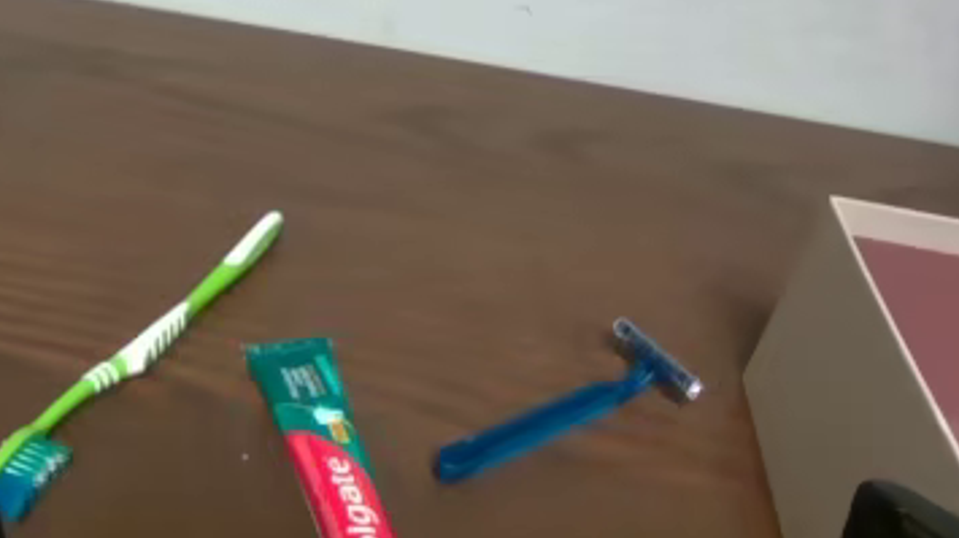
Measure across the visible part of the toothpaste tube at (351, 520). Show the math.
True size ≈ 1.9 cm
Opposite edges: (320, 532), (381, 509)
Apparent size = √((381 - 320)² + (532 - 509)²) = 65 px
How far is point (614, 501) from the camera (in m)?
0.307
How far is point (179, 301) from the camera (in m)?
0.363
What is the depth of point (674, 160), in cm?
53.1
